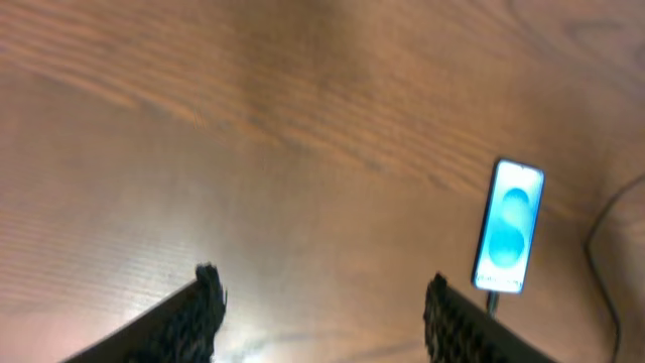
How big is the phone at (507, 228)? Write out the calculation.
Actual size ≈ 16.2 cm
Edge pixels: (495, 291), (521, 163)
Size in the image = √((521 − 495)² + (291 − 163)²) = 131 px
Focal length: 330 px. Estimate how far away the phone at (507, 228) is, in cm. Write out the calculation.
Distance = focal length × actual size ÷ size in the image = 330 × 16.2 ÷ 131 = 40.8 cm
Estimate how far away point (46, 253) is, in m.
0.27
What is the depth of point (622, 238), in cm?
48.1
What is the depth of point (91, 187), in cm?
27.5
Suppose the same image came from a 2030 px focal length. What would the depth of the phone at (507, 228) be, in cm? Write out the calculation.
Distance = focal length × actual size ÷ size in the image = 2030 × 16.2 ÷ 131 = 251.0 cm
